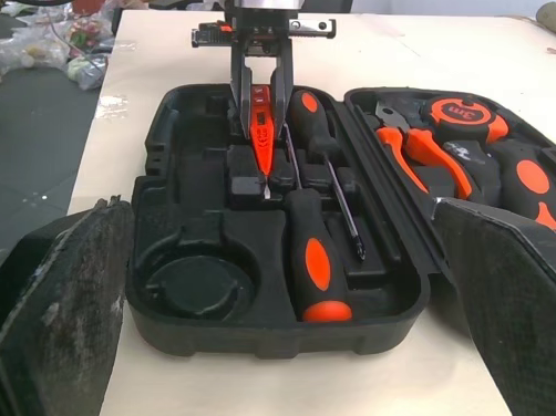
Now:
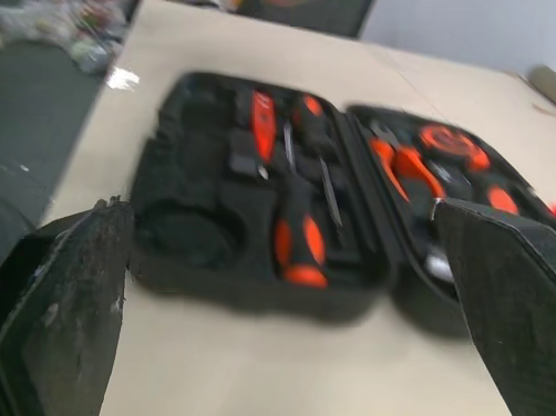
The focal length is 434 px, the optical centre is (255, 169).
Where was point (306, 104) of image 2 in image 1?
[302, 101]
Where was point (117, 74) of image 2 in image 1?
[106, 103]
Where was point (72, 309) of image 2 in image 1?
on the gripper
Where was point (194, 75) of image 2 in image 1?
[180, 92]
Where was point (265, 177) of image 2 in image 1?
[268, 197]
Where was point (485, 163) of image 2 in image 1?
[504, 129]
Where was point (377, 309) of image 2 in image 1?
[412, 325]
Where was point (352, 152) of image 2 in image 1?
[360, 147]
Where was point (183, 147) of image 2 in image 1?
[178, 178]
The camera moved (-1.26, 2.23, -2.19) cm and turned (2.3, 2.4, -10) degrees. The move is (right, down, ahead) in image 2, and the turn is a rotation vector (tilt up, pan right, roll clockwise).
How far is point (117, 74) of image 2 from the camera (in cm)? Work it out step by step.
In image 1: (106, 103)
Lens distortion: small
With the camera's turn undone = (106, 103) rotated by (-2.3, -2.4, 10) degrees = (99, 93)
Disparity in y = 93 - 74 = 19 px
Pixels from centre = 93 - 169 = -76 px
Depth = (focal length · move down - pixels from centre · move ahead) / disparity = (434 · 2.23 - (-76) · (-2.19)) / 19 = (967.82 - 166.44) / 19 = 801.38 / 19 = 42.2 cm
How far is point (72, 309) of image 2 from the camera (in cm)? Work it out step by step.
In image 1: it moves with the camera, so can't triangulate
Depth ≈ 6.7 cm
